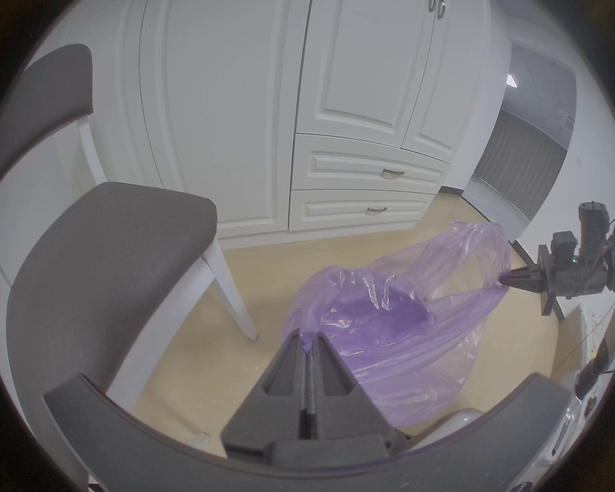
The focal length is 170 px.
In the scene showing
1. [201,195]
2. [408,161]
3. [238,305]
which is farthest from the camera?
[408,161]

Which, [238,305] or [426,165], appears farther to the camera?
[426,165]

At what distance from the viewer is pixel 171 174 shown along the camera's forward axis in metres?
0.37

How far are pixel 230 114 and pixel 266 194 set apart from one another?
26.3cm

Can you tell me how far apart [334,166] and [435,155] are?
0.49 metres

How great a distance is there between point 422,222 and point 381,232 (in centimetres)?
44.3

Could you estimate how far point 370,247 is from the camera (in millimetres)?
775

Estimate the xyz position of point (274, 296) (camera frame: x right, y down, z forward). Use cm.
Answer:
(-11.1, 17.1, 54.9)

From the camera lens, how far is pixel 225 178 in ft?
1.44

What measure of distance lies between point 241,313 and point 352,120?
0.58 m

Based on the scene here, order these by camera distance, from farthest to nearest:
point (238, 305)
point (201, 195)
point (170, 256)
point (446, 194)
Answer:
point (446, 194) → point (201, 195) → point (238, 305) → point (170, 256)

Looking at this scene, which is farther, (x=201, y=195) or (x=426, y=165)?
(x=426, y=165)

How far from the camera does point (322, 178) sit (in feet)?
1.75

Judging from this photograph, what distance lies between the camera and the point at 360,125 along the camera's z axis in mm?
424

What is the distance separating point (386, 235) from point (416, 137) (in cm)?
51.0

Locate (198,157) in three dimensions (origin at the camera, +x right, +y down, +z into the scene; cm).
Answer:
(-29.8, -24.3, 37.0)

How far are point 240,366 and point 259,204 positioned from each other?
503 mm

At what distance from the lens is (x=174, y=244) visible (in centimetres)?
10.9

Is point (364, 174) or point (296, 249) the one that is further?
point (296, 249)

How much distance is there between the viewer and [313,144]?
44.1cm

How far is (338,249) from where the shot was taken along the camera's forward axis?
744 millimetres

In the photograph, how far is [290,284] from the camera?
1.945 feet

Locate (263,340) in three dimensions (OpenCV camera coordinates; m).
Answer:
(-0.129, 0.276, 0.444)
